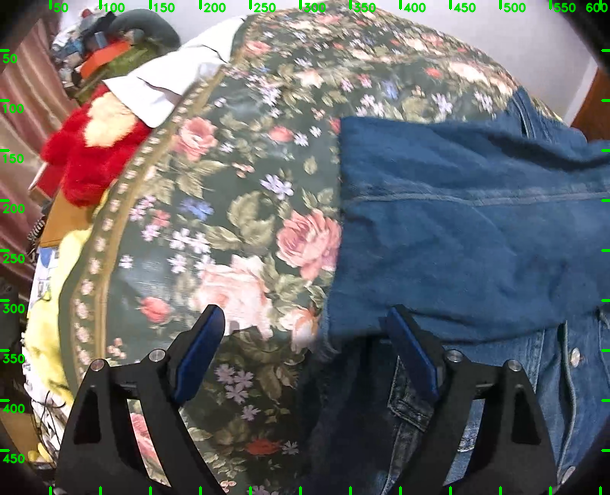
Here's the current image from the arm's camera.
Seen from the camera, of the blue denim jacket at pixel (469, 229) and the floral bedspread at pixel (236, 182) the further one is the floral bedspread.
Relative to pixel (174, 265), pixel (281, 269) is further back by 3.1 centimetres.
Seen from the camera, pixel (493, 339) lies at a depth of 11.2 centimetres.
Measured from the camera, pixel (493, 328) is 11.2 centimetres away.
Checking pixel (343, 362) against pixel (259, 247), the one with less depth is pixel (343, 362).
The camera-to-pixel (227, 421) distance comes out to 11.8 centimetres.
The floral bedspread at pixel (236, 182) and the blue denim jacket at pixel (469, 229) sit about 18.7 centimetres from each other.
